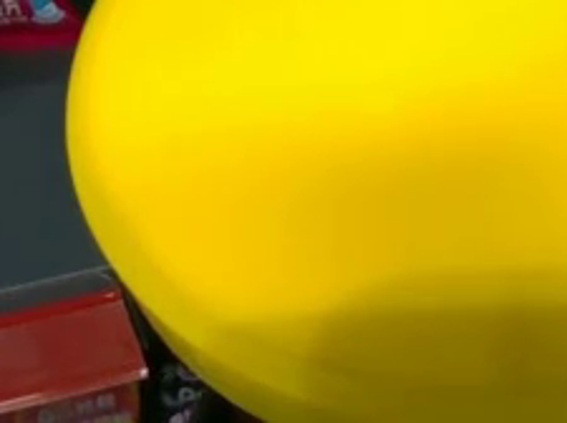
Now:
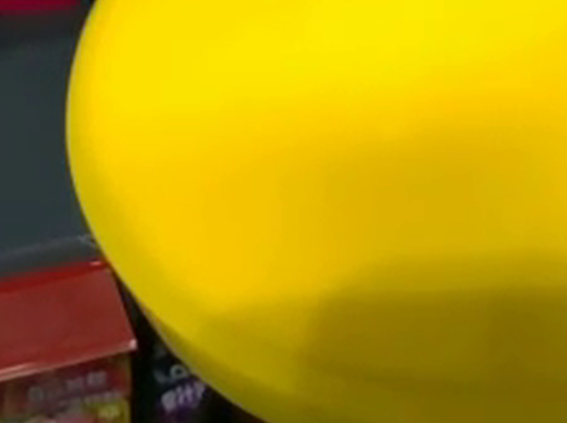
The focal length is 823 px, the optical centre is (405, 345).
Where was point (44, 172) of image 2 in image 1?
[57, 206]
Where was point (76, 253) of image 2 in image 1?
[87, 286]
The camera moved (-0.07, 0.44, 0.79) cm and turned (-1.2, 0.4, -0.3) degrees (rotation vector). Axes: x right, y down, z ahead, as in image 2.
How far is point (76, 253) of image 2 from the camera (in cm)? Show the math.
In image 1: (87, 286)
Lens distortion: small
With the camera's turn undone = (87, 286) rotated by (1.2, -0.4, 0.3) degrees = (80, 267)
Shift in y = 267 − 253 = 14 px
Pixels from centre = 267 − 345 = -78 px
Depth = (focal length × move down − pixels from centre × move ahead) / shift = (823 × 0.44 − (-78) × 0.79) / 14 = (362.12 − (-61.62)) / 14 = 423.74 / 14 = 30.3 cm
